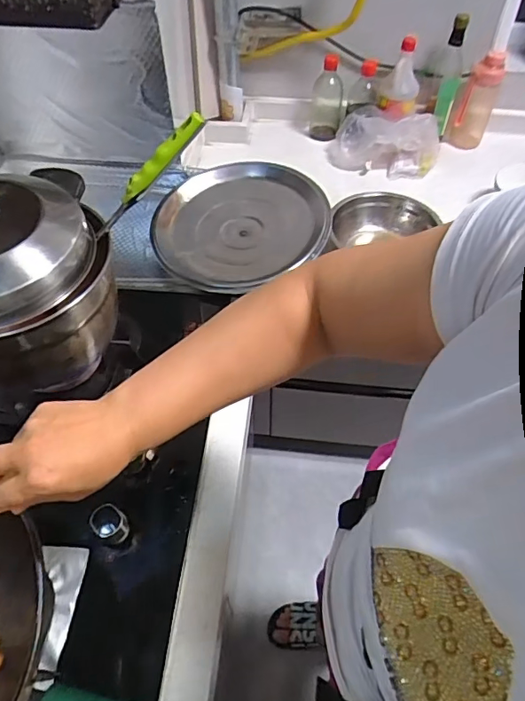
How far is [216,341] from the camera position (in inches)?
17.65

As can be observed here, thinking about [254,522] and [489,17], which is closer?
[489,17]

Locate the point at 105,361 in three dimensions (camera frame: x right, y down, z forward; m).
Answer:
(-0.266, 0.019, 0.836)

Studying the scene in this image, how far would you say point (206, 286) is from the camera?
39.22 inches

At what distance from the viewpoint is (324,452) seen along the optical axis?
1.807 m

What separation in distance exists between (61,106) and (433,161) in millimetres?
930

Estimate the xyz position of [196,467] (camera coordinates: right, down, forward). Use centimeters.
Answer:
(-9.8, 17.3, 73.6)

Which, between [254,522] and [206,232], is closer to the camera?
[206,232]

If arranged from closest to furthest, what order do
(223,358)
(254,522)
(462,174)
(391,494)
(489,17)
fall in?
(391,494), (223,358), (489,17), (462,174), (254,522)

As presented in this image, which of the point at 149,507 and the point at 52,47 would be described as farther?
the point at 52,47

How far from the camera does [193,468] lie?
73.6cm

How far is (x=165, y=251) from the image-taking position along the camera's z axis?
3.467 feet

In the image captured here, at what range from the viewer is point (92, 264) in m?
0.695

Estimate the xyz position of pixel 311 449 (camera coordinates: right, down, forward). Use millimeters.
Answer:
(181, 364, 1822)

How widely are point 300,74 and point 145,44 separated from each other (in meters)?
0.450

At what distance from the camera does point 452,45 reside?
1167 mm

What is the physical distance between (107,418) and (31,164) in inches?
47.00

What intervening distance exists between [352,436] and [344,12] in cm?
125.7

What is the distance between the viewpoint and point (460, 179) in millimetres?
1345

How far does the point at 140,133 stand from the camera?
124.3cm

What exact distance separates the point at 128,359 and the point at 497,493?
697 millimetres

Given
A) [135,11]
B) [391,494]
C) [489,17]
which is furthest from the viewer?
[489,17]

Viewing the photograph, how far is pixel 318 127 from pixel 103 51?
0.624m
